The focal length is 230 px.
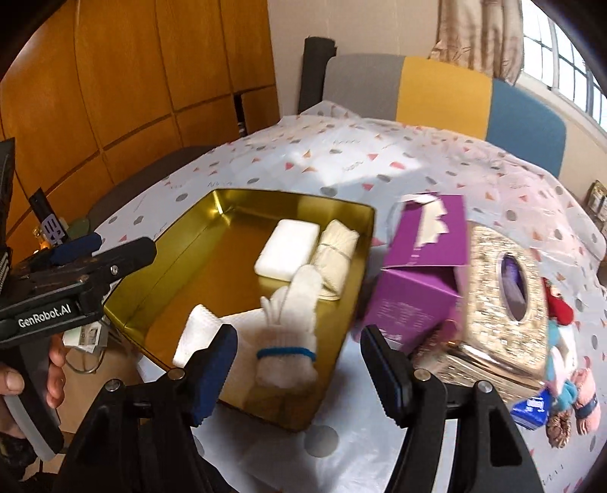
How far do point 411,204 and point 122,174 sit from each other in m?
1.093

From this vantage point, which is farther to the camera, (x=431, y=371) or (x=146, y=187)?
(x=146, y=187)

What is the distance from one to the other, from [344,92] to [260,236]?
93.6 cm

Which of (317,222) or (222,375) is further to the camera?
(317,222)

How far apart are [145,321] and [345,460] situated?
0.287 meters

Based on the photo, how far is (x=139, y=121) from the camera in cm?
70.5

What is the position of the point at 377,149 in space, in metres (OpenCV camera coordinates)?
(0.203, -0.294, 0.520)

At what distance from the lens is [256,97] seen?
45.67 inches

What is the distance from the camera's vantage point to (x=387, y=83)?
0.702 meters

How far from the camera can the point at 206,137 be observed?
1.046 meters

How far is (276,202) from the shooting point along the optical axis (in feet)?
1.186

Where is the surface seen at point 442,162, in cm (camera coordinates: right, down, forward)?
(43.4, -30.9, 55.4)

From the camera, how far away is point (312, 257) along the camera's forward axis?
0.968 ft

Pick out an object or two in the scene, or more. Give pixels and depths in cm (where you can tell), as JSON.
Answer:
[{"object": "folded white cloth", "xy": [197, 334], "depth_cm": 21.0}, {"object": "glittery tissue box", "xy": [505, 311]}, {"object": "purple carton", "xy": [425, 273], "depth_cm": 13.6}, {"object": "white sponge block", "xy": [286, 250], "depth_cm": 29.3}, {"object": "white knit glove", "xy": [290, 334], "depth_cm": 19.0}, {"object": "gold tray", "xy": [163, 247], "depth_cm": 30.6}]

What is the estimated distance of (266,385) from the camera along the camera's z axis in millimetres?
164

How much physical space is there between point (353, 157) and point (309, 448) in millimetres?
557

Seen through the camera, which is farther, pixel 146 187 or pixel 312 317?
pixel 146 187

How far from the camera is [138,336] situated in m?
0.243
